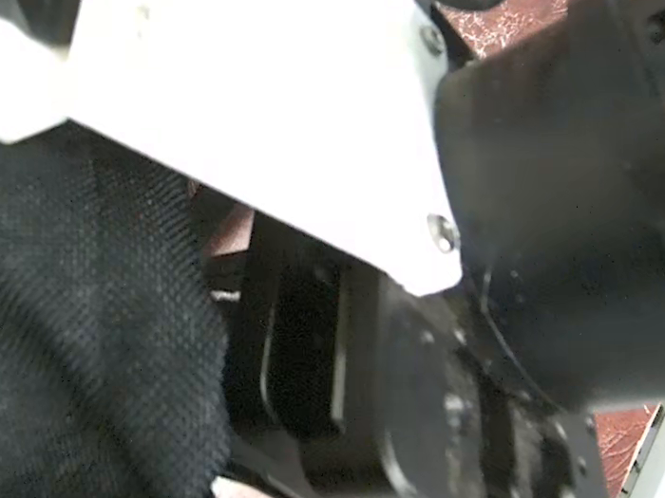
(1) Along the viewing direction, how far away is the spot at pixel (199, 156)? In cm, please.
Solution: Depth: 9 cm.
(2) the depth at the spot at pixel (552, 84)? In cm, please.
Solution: About 10 cm from the camera.
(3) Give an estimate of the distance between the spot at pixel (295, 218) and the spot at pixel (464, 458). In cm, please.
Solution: Best guess: 4 cm.
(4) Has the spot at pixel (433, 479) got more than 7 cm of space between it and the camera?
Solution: Yes.
